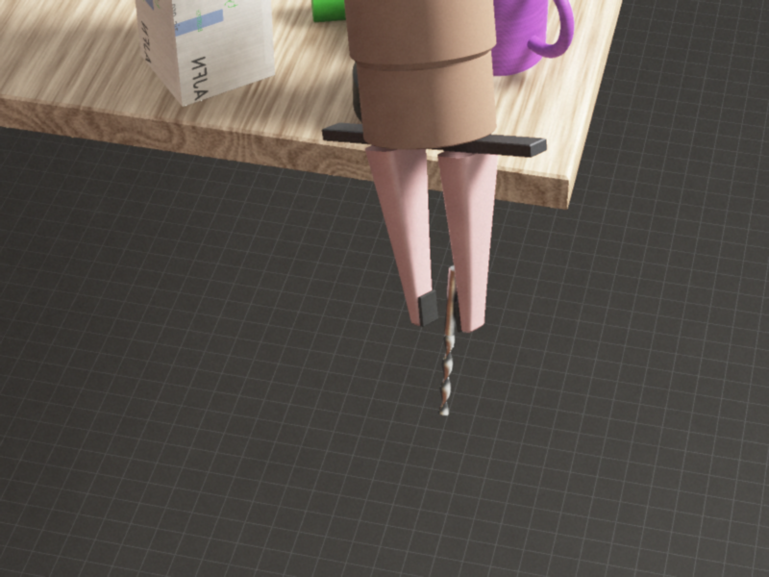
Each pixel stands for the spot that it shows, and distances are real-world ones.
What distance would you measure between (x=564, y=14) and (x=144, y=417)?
1.007 m

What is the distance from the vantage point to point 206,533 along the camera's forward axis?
210.1 cm

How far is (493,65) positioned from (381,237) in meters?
1.043

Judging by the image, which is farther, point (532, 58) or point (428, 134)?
point (532, 58)

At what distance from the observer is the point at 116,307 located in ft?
7.725

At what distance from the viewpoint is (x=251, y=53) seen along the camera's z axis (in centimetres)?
139.2

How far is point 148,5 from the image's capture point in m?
1.377

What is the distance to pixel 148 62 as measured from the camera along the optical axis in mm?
1423

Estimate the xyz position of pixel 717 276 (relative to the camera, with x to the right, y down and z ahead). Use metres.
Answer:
(0.399, -0.014, 2.385)

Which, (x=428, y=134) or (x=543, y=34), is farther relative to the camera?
(x=543, y=34)

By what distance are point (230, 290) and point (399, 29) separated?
1521 mm

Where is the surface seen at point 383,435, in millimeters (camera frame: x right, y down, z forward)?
(-2, 162, 2201)

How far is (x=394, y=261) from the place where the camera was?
241.0 centimetres

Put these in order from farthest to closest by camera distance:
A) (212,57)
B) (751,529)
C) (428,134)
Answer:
(751,529), (212,57), (428,134)

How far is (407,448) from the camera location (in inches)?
86.06

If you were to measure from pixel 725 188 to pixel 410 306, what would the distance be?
63.67 inches

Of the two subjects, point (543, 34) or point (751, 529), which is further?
point (751, 529)

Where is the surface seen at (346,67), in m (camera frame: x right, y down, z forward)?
(-0.027, -0.158, 1.422)

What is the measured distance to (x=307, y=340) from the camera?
2310 millimetres

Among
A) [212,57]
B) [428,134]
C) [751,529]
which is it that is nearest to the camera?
[428,134]

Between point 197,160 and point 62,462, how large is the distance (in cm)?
53.0

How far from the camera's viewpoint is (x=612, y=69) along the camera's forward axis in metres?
2.686

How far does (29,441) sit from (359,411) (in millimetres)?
367
